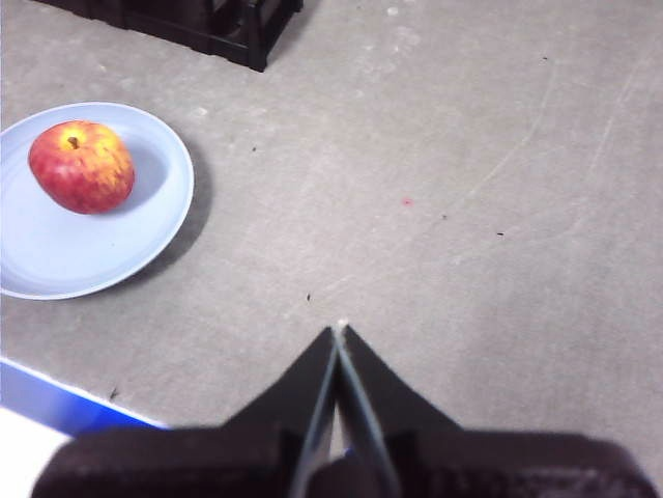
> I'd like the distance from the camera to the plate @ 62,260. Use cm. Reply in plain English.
38.6 centimeters, roughly.
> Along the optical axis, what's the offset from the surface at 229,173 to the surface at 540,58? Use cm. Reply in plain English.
My estimate is 8.7 centimeters.
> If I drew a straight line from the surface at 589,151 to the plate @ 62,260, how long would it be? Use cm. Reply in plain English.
Close to 50.0 centimeters.
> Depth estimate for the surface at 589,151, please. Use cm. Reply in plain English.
Approximately 47.4 centimeters.
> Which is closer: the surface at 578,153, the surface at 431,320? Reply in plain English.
The surface at 431,320 is in front.
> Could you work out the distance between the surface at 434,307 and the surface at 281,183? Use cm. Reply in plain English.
18.1 centimeters or so.
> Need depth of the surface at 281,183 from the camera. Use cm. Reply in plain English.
44.0 centimeters, roughly.
